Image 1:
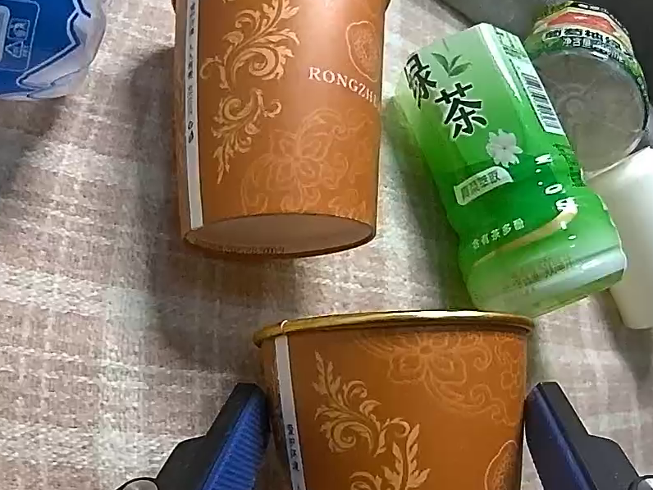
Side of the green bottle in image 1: right.
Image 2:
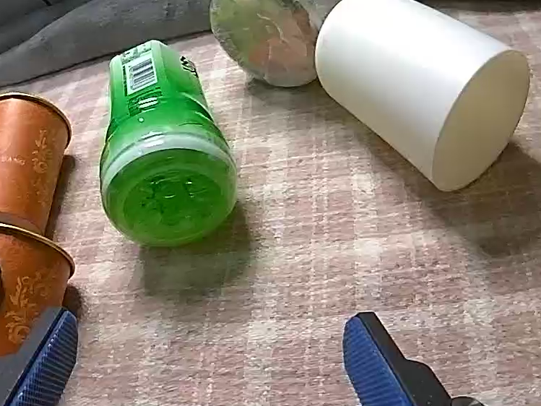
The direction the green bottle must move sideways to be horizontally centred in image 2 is right.
